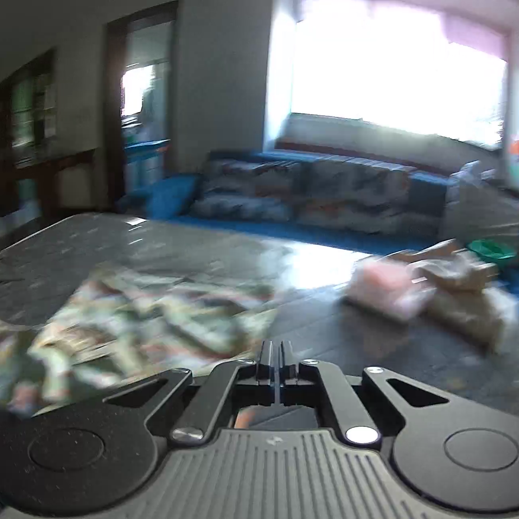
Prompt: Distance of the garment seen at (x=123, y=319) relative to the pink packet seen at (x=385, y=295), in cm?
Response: About 37.3 centimeters.

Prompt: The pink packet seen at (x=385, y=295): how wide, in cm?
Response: About 8.2 centimeters.

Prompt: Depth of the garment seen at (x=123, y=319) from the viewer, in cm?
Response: About 37.1 centimeters.

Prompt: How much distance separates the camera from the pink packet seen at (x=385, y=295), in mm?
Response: About 404 millimeters.

